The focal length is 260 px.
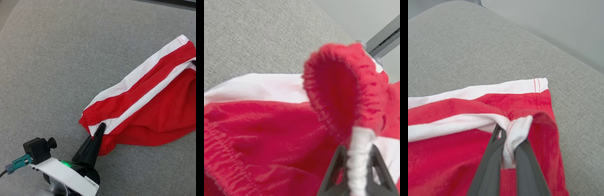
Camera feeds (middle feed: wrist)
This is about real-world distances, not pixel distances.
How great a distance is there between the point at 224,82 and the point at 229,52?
0.030 m

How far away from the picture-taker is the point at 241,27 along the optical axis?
23.4 centimetres

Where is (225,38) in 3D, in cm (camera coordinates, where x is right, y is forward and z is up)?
(-5.5, 21.5, 4.3)

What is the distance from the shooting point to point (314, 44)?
0.294m

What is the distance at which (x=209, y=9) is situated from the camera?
0.734 ft

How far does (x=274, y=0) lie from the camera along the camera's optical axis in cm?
29.9

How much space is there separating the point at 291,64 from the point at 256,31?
1.55 inches

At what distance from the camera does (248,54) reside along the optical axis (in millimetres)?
220

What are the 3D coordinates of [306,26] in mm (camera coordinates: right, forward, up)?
(7, 312, 81)

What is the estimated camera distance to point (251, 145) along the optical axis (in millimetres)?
145

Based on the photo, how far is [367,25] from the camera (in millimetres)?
751

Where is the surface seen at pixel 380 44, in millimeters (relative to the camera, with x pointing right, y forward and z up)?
(234, 771, 162)

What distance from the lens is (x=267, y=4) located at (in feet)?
0.928

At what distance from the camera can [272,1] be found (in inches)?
11.57
